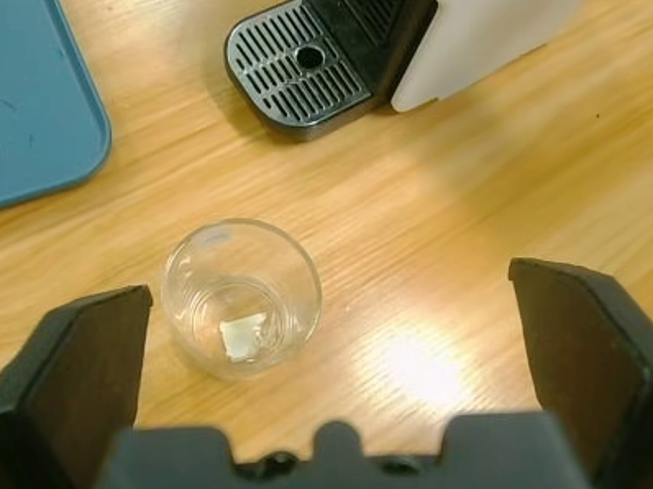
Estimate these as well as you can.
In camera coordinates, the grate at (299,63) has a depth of thirty-four centimetres.
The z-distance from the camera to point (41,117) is thirty-one centimetres.
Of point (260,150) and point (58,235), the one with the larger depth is point (260,150).
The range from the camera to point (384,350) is thirty-one centimetres.
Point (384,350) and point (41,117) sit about twenty-six centimetres from each other.
